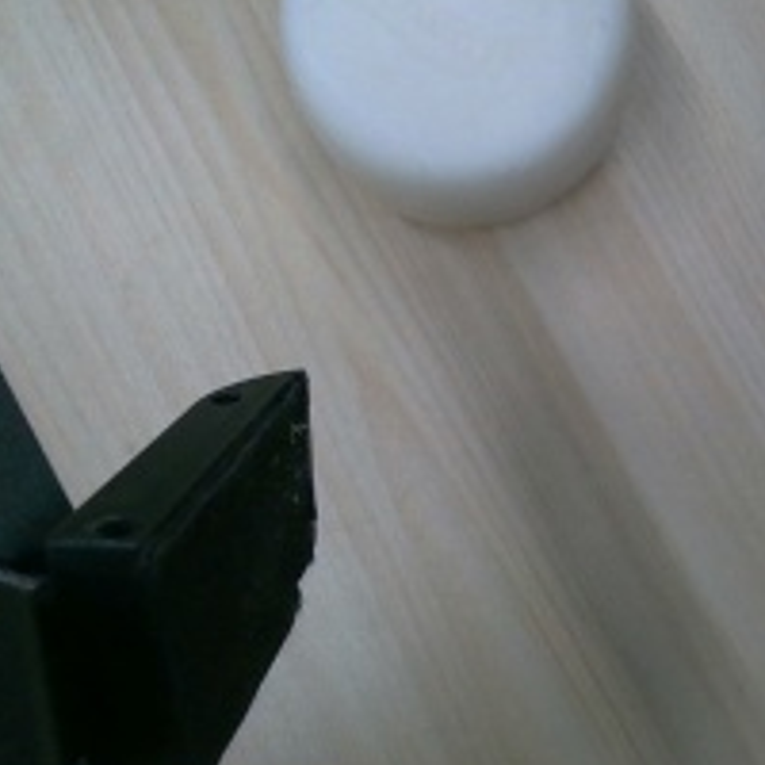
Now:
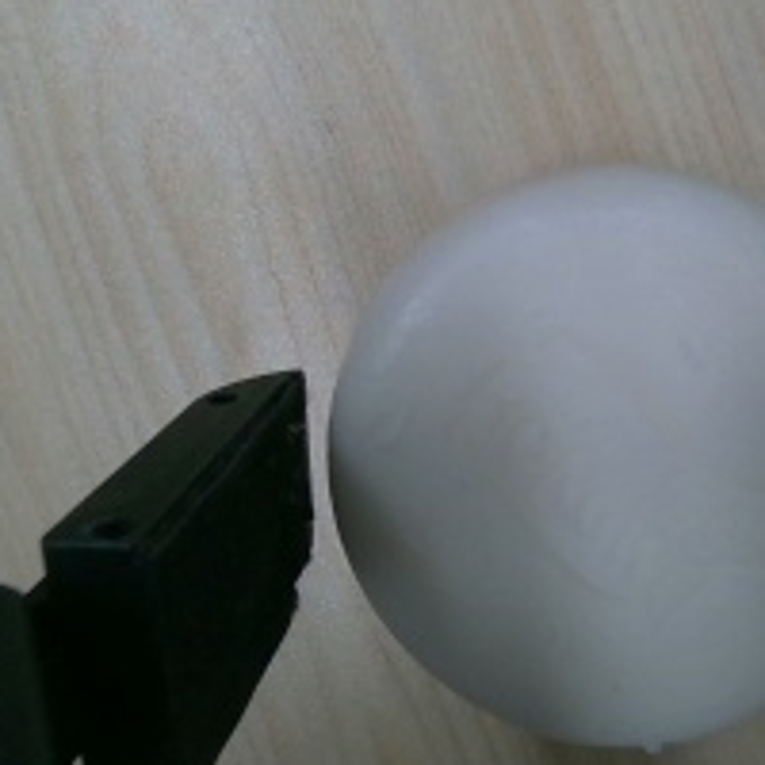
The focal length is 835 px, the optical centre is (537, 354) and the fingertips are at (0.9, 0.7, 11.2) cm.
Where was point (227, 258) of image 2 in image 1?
[202, 34]
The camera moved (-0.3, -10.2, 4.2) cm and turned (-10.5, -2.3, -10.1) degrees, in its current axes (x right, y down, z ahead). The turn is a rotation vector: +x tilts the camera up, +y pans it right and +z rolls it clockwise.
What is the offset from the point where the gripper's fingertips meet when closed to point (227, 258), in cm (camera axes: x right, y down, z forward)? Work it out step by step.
Match in image 1: (202, 34)
Lens distortion: small
Without the rotation = (202, 34) rotated by (10.5, 2.3, 10.1) degrees = (289, -208)
Shift in y = -208 − 258 = -466 px
Pixels from centre = -208 − 354 = -562 px
Depth = (focal length × move down − pixels from centre × move ahead) / shift = (835 × (-10.2) − (-562) × 4.2) / (-466) = (-8517 − (-2360.4)) / (-466) = -6156.6 / (-466) = 13.2 cm
Right of the camera = (x − centre x) × depth / focal length = (227 − 537) × 13.2 / 835 = -4.9 cm
Down from the camera = (y − centre y) × depth / focal length = (258 − 354) × 13.2 / 835 = -1.5 cm
Offset = (right, down, depth) − fingertips = (-4.9, -1.5, 13.2) − (0.9, 0.7, 11.2) = (-5.8, -2.2, 2.0) cm
If I closed now, would that point be between the fingertips? no
